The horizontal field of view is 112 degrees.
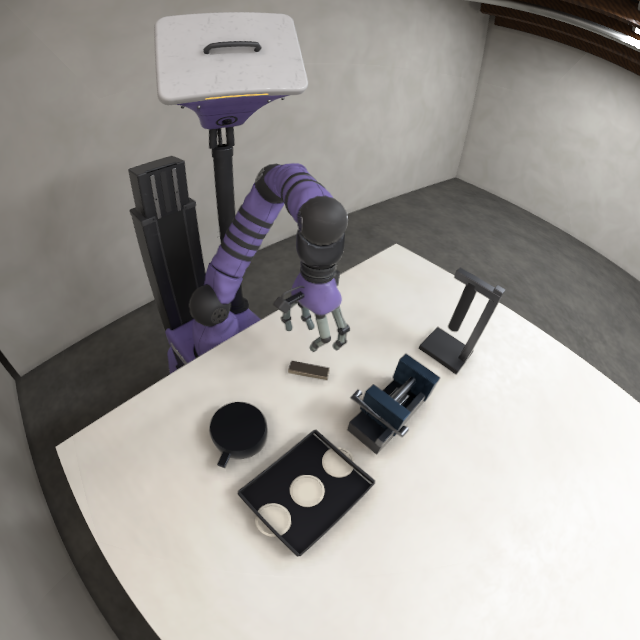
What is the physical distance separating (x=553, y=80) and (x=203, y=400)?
4.98 metres

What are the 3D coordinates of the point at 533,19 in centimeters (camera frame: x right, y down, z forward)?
(238.6, -335.9, 196.2)

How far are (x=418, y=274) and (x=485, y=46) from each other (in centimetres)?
452.0

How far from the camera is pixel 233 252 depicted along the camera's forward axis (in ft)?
2.52

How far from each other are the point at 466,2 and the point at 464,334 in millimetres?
4147

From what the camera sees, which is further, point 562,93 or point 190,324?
point 562,93

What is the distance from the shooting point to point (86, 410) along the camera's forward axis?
4.336 feet

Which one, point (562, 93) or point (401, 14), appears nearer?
point (401, 14)

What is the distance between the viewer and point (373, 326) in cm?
85.1

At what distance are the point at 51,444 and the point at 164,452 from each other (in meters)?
1.23

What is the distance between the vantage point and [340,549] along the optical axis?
456 mm

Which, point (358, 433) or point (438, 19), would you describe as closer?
point (358, 433)

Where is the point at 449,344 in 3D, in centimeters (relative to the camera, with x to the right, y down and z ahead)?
(33.5, 6.3, 80.1)

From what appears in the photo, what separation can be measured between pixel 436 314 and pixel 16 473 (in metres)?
1.73

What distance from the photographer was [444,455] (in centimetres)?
59.4

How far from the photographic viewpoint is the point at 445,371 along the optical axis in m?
0.76

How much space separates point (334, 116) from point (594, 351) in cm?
271.0

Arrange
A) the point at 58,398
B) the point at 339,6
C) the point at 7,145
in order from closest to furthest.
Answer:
1. the point at 7,145
2. the point at 58,398
3. the point at 339,6

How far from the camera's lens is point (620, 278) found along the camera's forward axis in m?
2.87

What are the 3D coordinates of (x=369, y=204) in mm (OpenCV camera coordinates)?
(507, -1183, 3185)

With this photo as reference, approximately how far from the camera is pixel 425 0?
74.74 inches

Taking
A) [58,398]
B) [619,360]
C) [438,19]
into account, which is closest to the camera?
[58,398]

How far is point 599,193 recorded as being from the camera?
2947 millimetres
